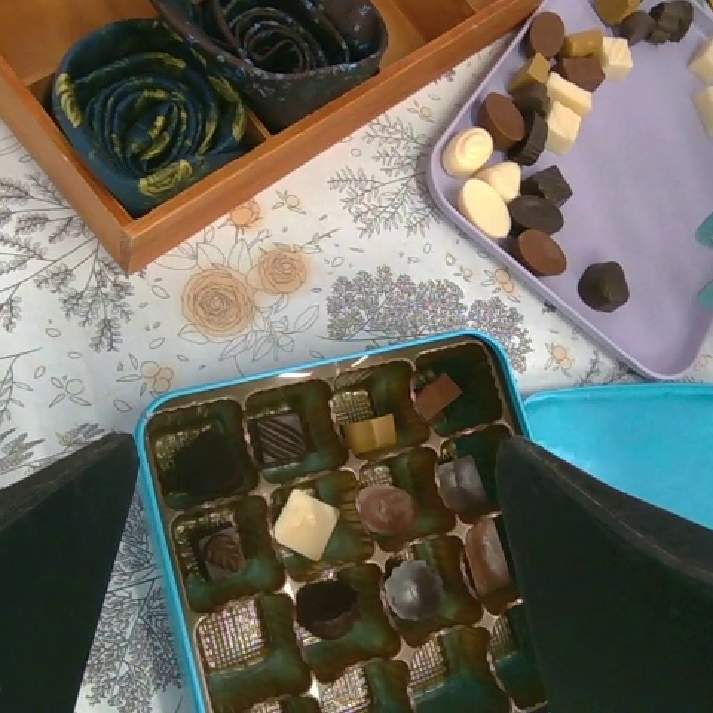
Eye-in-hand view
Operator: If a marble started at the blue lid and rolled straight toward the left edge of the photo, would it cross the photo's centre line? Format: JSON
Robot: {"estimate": "yes"}
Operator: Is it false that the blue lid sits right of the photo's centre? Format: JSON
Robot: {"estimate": "no"}
